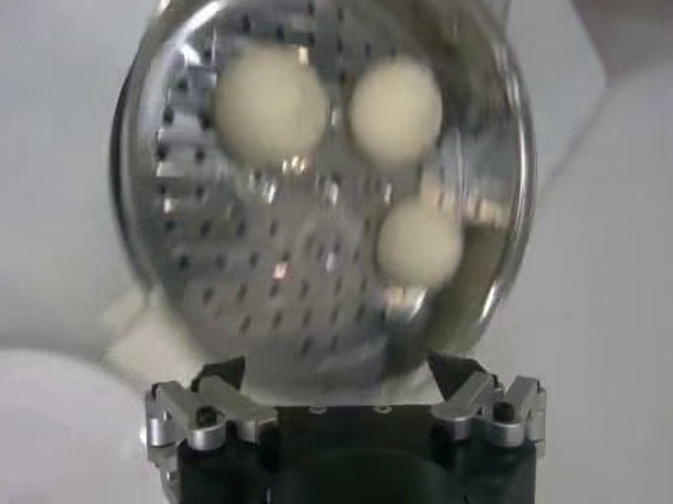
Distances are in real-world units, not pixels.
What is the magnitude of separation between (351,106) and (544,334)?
1.254 ft

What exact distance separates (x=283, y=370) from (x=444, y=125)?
24.9 centimetres

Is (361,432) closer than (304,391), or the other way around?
(361,432)

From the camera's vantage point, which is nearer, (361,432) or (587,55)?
(361,432)

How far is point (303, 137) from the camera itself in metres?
0.290

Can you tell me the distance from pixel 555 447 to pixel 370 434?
0.405 metres

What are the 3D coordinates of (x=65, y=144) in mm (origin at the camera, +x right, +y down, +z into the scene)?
(-236, -93, 382)

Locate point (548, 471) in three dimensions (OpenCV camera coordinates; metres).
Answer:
(0.212, 0.219, 0.451)

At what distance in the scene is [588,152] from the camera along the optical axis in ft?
2.281

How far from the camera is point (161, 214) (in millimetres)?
287

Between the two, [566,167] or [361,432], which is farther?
[566,167]

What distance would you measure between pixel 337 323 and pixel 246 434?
0.221 metres

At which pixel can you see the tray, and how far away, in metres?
(289, 288), 0.341 metres

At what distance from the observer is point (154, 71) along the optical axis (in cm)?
27.0

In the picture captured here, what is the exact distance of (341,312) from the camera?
0.365 meters

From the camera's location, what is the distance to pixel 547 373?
1.709ft

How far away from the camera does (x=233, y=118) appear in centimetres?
28.2

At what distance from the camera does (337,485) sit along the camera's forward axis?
125 millimetres
